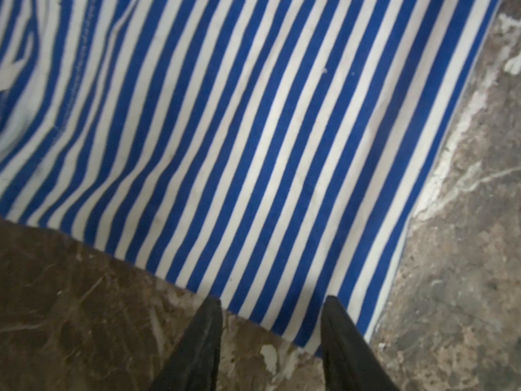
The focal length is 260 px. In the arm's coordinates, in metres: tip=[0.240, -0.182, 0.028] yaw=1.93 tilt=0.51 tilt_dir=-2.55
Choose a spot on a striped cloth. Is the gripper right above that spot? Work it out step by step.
Striped cloth: at (194, 102)
Where the gripper would land: (277, 284)
Error right in the image ≈ -0.037 m
Error up in the image ≈ 0.077 m
Image right, in the arm's axes = (cos(yaw), sin(yaw)) = (cos(1.93), sin(1.93)) = (-0.352, 0.936)
Image up, in the arm's axes = (-sin(yaw), cos(yaw)) = (-0.936, -0.352)
Move = error right × image right + error up × image up = -0.037 × (-0.352, 0.936) + 0.077 × (-0.936, -0.352) = (-0.059, -0.062) m
Goal = tip + move = (0.240, -0.182) + (-0.059, -0.062) = (0.181, -0.244) m
Distance to move = √((-0.059)² + (-0.062)²) = 0.086 m
Lined up (within 0.02 m)? 0.086 ≥ 0.02, so no
